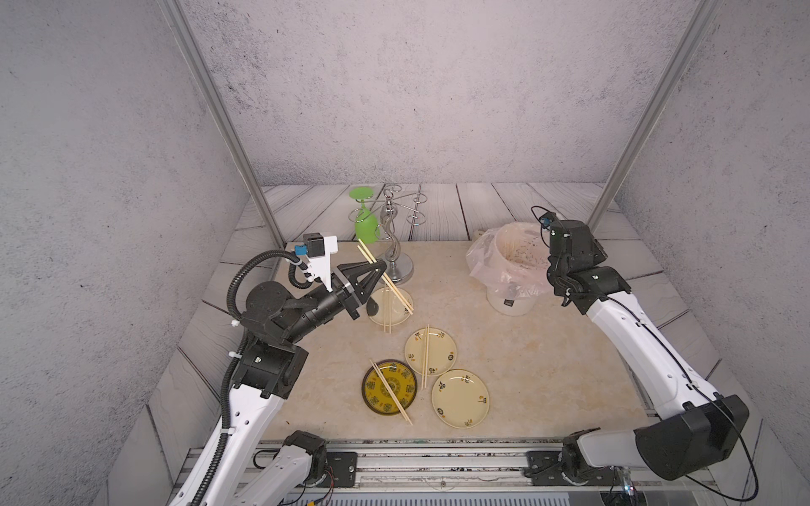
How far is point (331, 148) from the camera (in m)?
0.983
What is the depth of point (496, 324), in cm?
101.5
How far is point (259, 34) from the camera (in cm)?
76.2
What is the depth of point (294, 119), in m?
0.919
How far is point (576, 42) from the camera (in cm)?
77.8
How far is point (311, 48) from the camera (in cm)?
78.4
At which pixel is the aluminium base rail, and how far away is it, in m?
(383, 471), 0.757 m
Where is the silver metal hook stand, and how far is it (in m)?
(391, 196), 0.910 m
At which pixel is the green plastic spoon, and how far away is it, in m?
(367, 222), 1.036 m
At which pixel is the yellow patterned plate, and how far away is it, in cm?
(401, 380), 88.6 cm
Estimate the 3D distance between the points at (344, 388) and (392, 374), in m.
0.136
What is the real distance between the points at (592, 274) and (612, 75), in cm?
63.1
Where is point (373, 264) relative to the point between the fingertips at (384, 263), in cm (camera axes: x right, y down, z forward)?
-1.7, 0.2, -1.7
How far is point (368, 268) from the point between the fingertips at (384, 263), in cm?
3.5
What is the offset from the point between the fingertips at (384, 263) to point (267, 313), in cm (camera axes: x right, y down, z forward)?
-14.5, 6.8, -13.7
